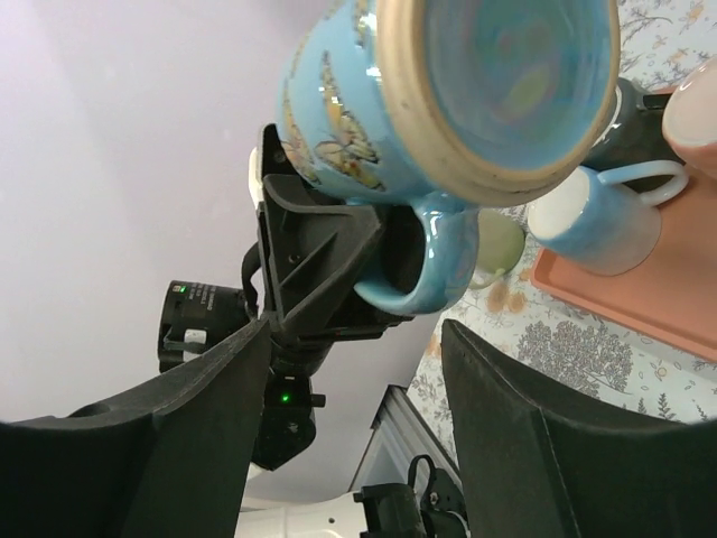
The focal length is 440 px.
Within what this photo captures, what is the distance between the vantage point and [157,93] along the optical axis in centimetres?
59.6

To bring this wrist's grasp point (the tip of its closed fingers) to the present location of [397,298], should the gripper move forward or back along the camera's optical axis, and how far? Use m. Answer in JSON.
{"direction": "forward", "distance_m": 0.021}

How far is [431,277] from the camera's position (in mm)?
144

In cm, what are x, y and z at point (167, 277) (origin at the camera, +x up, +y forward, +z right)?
(-0.5, 66.5, -29.0)

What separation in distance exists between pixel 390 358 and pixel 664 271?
485 mm

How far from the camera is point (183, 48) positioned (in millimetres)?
589

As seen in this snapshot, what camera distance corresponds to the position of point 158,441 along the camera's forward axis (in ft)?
0.223

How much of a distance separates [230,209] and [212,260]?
0.084 metres

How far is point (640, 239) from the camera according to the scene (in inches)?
15.85

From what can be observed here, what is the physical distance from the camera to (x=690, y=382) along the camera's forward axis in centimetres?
36.2

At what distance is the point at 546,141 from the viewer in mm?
122

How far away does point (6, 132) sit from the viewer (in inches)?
22.31

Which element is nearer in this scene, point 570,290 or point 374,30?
point 374,30

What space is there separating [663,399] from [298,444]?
314 millimetres

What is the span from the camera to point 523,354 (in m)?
0.543

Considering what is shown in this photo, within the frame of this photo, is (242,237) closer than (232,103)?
No

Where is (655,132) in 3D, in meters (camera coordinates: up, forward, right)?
(0.124, 0.381, 0.260)

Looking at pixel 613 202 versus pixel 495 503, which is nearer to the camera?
pixel 495 503

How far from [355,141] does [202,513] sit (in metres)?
0.105

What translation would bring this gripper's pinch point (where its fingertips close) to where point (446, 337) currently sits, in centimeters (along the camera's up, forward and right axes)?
(-0.1, -1.0, 2.9)

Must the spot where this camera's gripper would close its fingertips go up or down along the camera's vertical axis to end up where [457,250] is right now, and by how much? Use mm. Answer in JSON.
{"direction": "up", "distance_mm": 27}

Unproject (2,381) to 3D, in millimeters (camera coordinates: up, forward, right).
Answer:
(-159, 644, -527)

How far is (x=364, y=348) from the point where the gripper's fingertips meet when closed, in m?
0.640

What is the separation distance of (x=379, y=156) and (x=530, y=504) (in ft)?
0.321

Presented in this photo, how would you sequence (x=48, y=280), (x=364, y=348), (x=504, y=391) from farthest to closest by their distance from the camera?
(x=364, y=348) > (x=48, y=280) > (x=504, y=391)

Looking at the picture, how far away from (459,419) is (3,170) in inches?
27.52

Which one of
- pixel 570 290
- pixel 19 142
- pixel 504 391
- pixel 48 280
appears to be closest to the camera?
pixel 504 391
